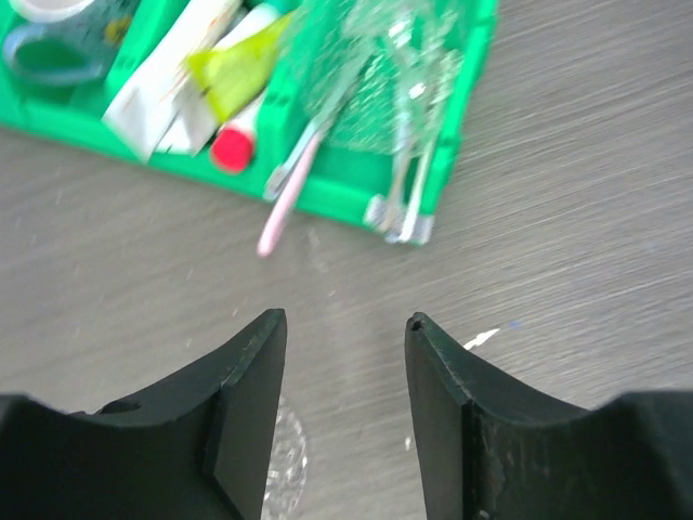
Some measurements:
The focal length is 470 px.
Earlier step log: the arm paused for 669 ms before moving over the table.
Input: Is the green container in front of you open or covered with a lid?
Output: It is open at the top, with its contents showing.
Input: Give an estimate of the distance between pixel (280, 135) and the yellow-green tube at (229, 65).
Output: 58 mm.
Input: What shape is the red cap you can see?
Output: The red cap is round.
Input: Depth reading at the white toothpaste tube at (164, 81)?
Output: 327 mm.
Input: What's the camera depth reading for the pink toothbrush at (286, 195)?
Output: 311 mm.
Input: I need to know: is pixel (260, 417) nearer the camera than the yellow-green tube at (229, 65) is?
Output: Yes.
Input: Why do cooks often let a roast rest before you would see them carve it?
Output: Resting helps the meat hold on to its juices when it is cut.
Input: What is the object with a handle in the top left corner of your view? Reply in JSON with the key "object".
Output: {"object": "mug"}
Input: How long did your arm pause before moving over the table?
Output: 669 ms
